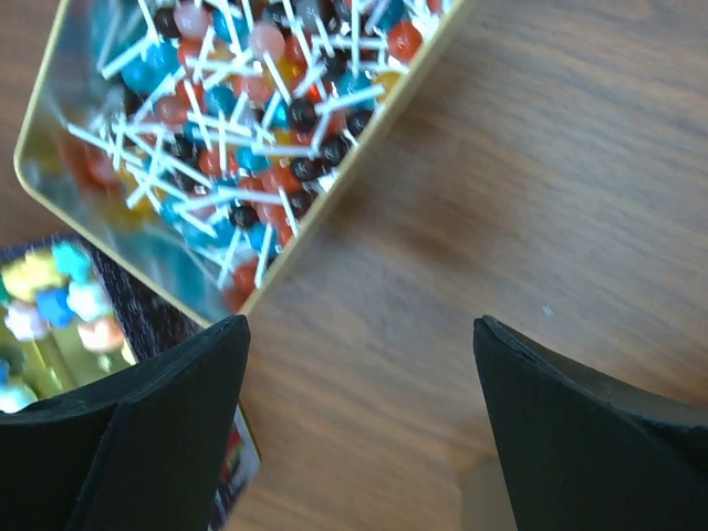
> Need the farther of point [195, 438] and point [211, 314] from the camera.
Point [211, 314] is further away.
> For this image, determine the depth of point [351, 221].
I'd estimate 21cm.
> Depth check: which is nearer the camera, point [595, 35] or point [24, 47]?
It looks like point [595, 35] is nearer.
